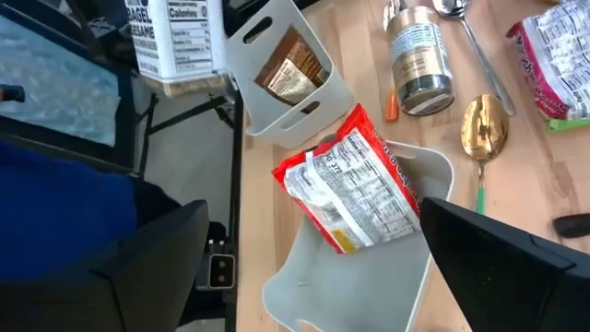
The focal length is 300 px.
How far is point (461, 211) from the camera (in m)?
0.096
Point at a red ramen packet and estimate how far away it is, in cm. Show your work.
Pixel: (345, 181)
Endpoints: (320, 144), (392, 238)
Span in the image = sqrt((392 - 320)**2 + (238 - 144)**2) = 118 px
Real span ~ 12.1 cm
Depth = focal length * real span / span in the image = 300 * 12.1 / 118 = 30.8 cm
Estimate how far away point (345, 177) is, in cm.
27.9
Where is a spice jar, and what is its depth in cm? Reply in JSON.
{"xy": [422, 77], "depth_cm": 30.5}
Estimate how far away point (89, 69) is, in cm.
227.5
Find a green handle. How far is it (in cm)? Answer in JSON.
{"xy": [480, 189], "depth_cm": 29.5}
